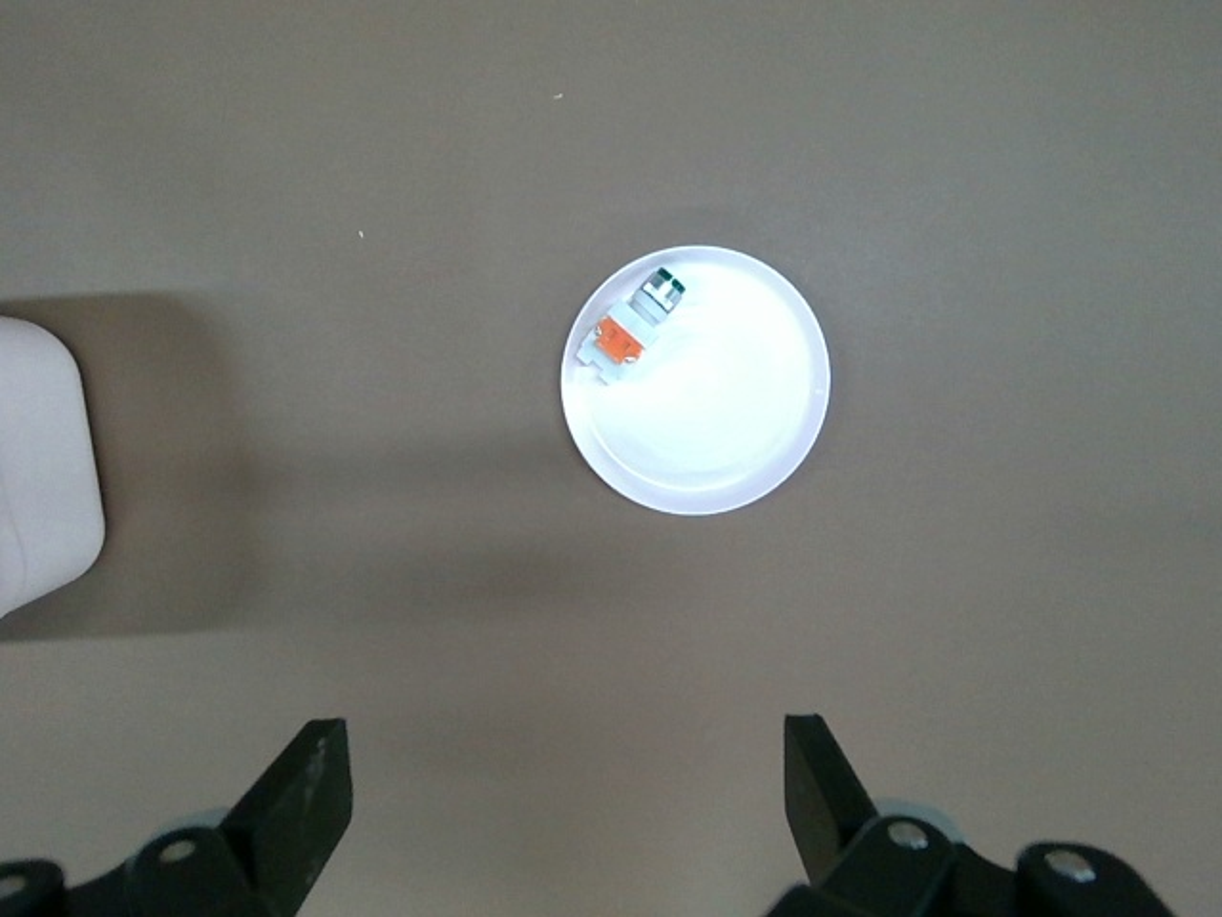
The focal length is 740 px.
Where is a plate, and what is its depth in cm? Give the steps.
Position in the image: (718, 411)
Edges: (562, 381), (829, 381)
Size in the image = 829 - 562 = 267 px
True size ≈ 18.5 cm
Depth = focal length × true size / size in the image = 740 × 18.5 / 267 = 51.3 cm
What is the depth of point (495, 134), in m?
0.507
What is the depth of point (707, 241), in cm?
51.1
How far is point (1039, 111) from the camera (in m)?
0.490
